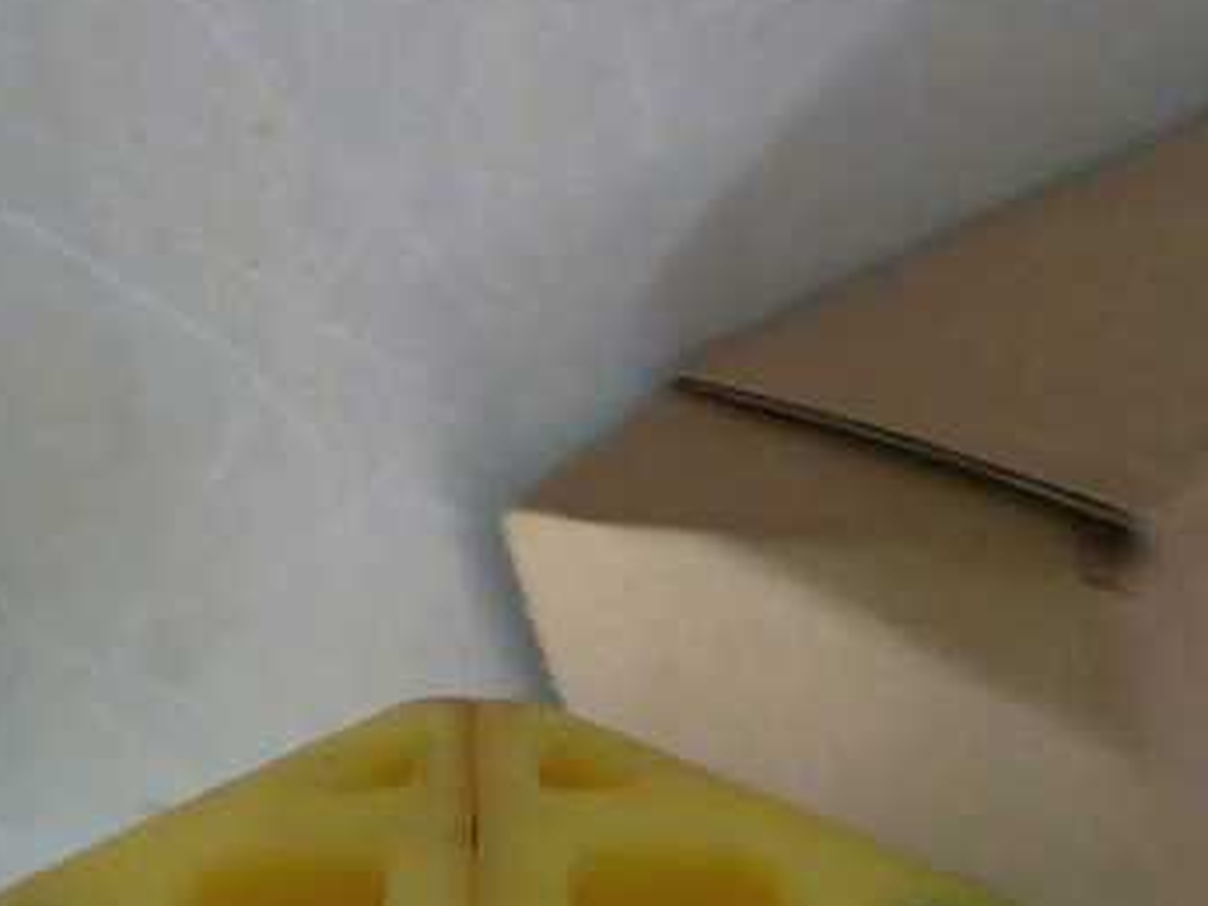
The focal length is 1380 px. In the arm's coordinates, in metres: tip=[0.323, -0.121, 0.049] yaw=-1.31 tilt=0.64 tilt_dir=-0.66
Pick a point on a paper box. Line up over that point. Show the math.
Paper box: at (1185, 466)
Going straight down, the gripper lands at: (297, 646)
Error right in the image ≈ 0.040 m
Error up in the image ≈ 0.020 m
Image right, in the arm's axes = (cos(yaw), sin(yaw)) = (cos(-1.31), sin(-1.31)) = (0.258, -0.966)
Image up, in the arm's axes = (-sin(yaw), cos(yaw)) = (0.966, 0.258)
Move = error right · image right + error up · image up = 0.040 · (0.258, -0.966) + 0.020 · (0.966, 0.258) = (0.030, -0.033) m
Goal = tip + move = (0.323, -0.121) + (0.030, -0.033) = (0.353, -0.154) m
Distance to move = √(0.030² + (-0.033)²) = 0.045 m
Lined up before the move (within 0.02 m)? 0.045 ≥ 0.02, so no
